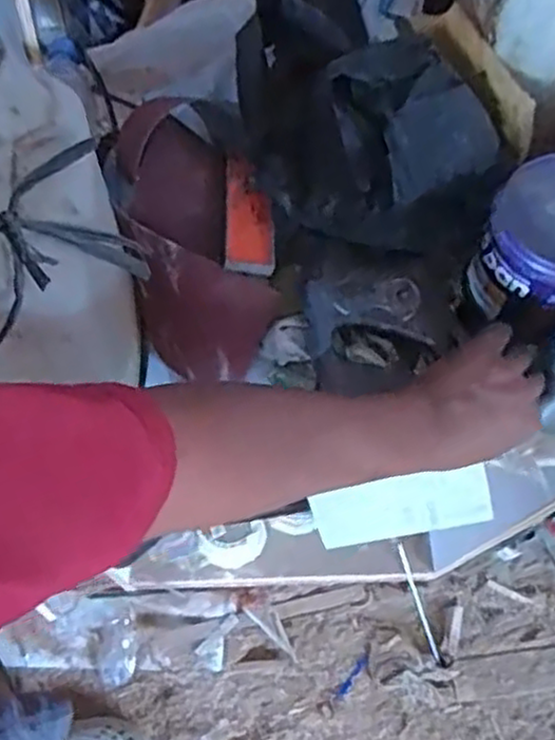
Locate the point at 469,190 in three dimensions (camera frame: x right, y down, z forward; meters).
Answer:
(0.148, -0.138, 0.617)

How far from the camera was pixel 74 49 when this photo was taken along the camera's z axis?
783mm

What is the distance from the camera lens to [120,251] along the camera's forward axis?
0.470 metres

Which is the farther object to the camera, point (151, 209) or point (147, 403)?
point (151, 209)

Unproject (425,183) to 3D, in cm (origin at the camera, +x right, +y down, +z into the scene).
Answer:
(11.1, -14.0, 60.0)

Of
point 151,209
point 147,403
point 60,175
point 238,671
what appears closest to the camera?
point 147,403

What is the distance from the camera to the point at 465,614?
137.5 centimetres

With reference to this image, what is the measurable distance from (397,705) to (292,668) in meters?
0.198

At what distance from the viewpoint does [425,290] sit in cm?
66.1

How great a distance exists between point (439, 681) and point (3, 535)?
124.4 cm

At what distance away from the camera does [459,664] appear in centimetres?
133.9

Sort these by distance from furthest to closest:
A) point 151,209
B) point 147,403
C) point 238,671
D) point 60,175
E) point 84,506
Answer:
point 238,671
point 151,209
point 60,175
point 147,403
point 84,506

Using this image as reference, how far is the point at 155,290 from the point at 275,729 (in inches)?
39.55

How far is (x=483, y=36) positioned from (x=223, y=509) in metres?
0.439

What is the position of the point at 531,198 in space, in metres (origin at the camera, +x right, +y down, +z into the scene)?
(0.187, -0.124, 0.591)

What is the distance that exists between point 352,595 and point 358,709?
206 mm

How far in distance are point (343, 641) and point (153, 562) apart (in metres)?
0.390

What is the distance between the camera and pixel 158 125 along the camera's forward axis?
0.603 m

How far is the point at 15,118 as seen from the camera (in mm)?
448

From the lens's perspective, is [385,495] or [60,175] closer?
[60,175]

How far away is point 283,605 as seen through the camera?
4.482 ft

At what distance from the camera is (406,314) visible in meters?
0.633

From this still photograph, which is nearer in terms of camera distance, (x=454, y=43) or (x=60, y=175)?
(x=60, y=175)
